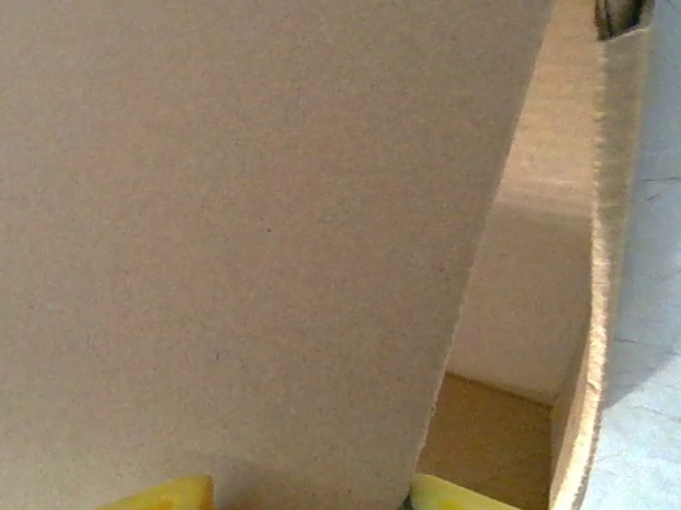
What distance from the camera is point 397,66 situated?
9.9 centimetres

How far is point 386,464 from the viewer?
82 mm

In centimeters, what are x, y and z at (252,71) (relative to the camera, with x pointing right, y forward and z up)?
(-1.6, 11.3, 3.4)

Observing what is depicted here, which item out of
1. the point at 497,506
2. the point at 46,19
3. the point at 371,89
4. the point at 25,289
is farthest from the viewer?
the point at 46,19

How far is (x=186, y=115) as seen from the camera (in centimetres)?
11.6

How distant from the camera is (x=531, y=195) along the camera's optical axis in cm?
16.0

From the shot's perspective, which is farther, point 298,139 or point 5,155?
point 5,155

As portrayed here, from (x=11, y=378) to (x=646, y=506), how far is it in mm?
199

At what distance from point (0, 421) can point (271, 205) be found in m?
0.074

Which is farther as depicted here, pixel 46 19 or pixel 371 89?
pixel 46 19

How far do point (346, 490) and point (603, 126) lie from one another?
0.102m

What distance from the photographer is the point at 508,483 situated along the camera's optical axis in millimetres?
175

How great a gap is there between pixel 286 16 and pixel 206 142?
0.090ft

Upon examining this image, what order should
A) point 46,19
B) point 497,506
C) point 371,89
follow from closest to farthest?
point 497,506, point 371,89, point 46,19

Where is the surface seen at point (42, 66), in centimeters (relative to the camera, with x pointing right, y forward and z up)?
(-7.3, 14.4, 4.6)

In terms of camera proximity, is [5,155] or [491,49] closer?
[491,49]

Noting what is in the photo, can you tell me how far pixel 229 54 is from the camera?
11.6 centimetres

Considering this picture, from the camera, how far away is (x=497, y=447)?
182 mm

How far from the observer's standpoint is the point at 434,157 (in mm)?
93

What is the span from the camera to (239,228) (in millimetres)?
104

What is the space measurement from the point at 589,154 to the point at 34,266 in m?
0.129

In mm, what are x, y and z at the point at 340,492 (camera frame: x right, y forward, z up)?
(0, 84, -33)

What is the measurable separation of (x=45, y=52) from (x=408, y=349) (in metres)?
0.120
